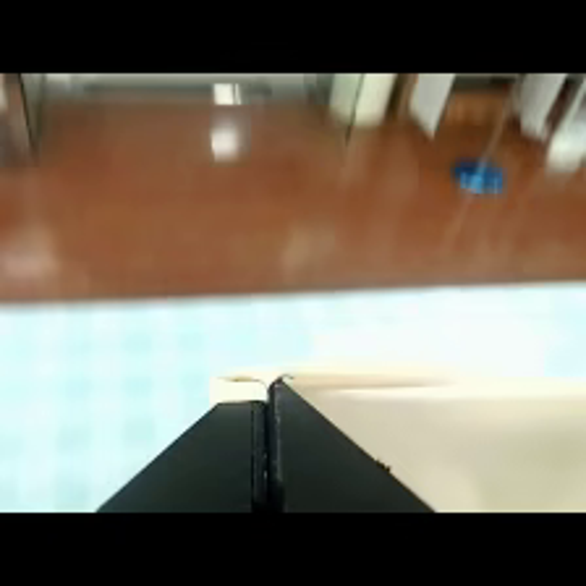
1. At what distance from the camera does pixel x=56, y=438 appear? I need it in centimeters.
76 centimetres
2. For this image, is the camera closer to pixel x=558, y=291 or not, when compared with pixel x=100, y=320? True or false?
false
3. What's the depth of pixel x=231, y=333 in this frame? I need it in centimeters.
90 centimetres
4. Is it pixel x=571, y=320 or pixel x=103, y=354 that's closer to the camera?
pixel x=103, y=354
